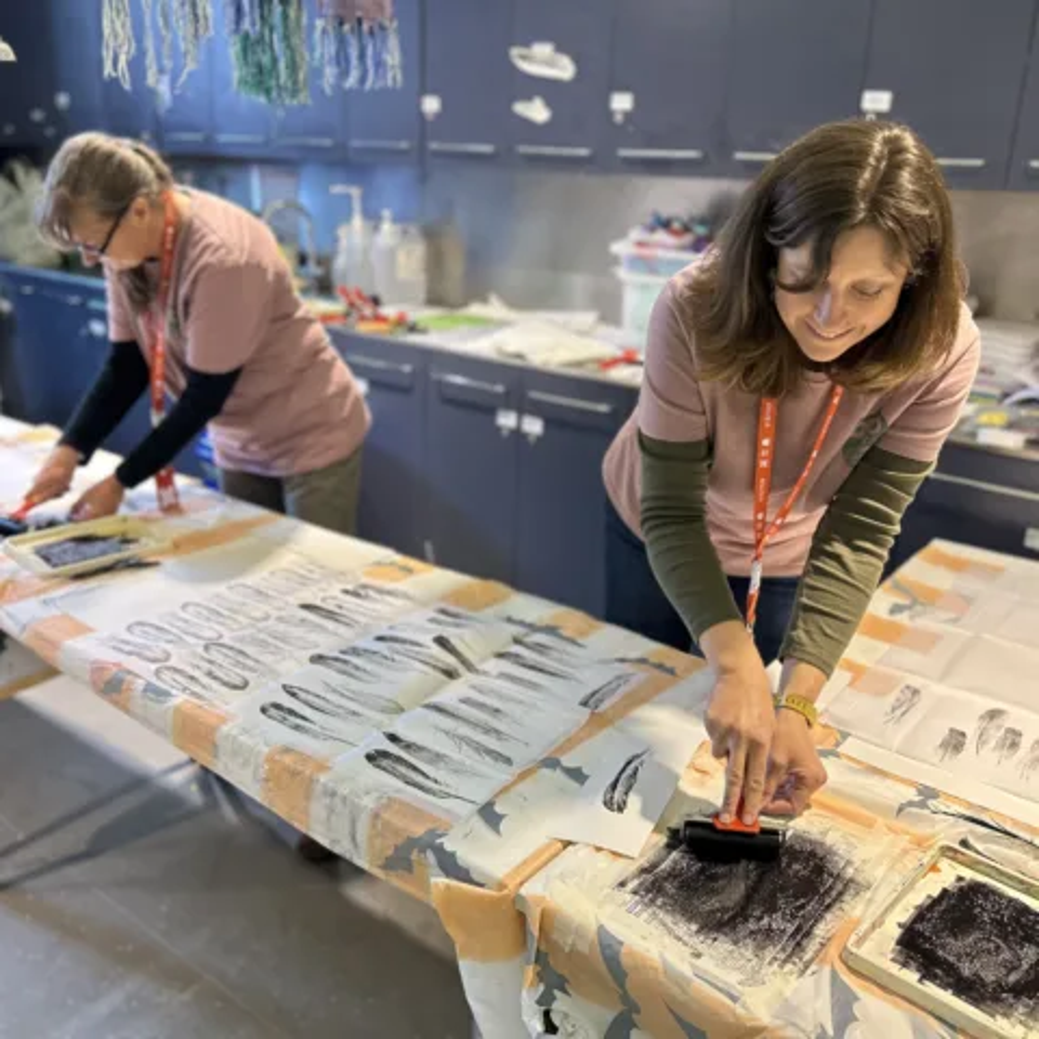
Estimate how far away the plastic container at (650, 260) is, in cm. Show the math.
Edges: (610, 246), (698, 258)
True span ≈ 24.2 cm
Apparent span = √((698 - 610)² + (258 - 246)²) = 89 px
Focal length ≈ 1020 px
Depth = focal length · true span / apparent span = 1020 · 24.2 / 89 = 277.3 cm
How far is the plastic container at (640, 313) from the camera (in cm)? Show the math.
Edges: (651, 274), (627, 343)
True span ≈ 20.3 cm
Apparent span = √((651 - 627)² + (343 - 274)²) = 73 px
Depth = focal length · true span / apparent span = 1020 · 20.3 / 73 = 283.6 cm
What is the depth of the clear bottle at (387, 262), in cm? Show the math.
Edges: (386, 208), (386, 304)
True span ≈ 31.0 cm
Apparent span = 304 - 208 = 96 px
Depth = focal length · true span / apparent span = 1020 · 31.0 / 96 = 329.4 cm
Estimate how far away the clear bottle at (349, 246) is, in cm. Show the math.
Edges: (350, 184), (353, 290)
True span ≈ 34.7 cm
Apparent span = √((353 - 350)² + (290 - 184)²) = 106 px
Depth = focal length · true span / apparent span = 1020 · 34.7 / 106 = 333.9 cm
